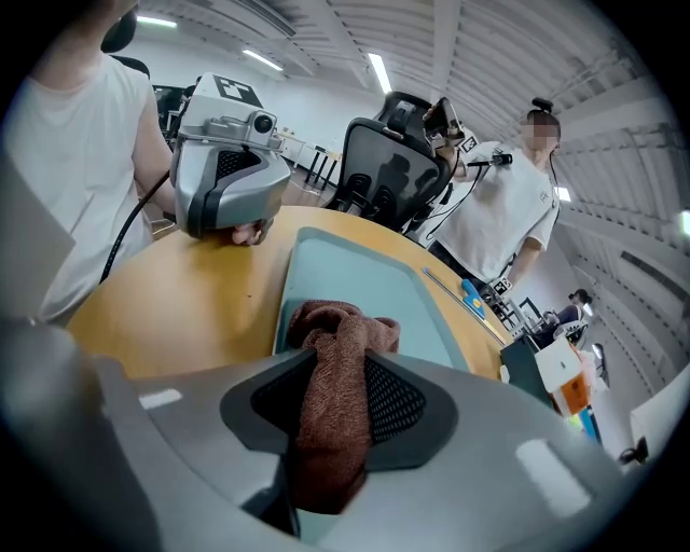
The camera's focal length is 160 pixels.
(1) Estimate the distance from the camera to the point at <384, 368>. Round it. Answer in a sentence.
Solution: The estimated depth of the point at <384, 368> from the camera is 0.08m.
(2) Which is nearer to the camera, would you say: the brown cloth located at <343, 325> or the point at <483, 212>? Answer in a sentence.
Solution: Between the point at <483, 212> and the brown cloth located at <343, 325>, the nearer to the camera turns out to be the brown cloth located at <343, 325>.
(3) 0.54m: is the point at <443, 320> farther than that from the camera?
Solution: Nope.
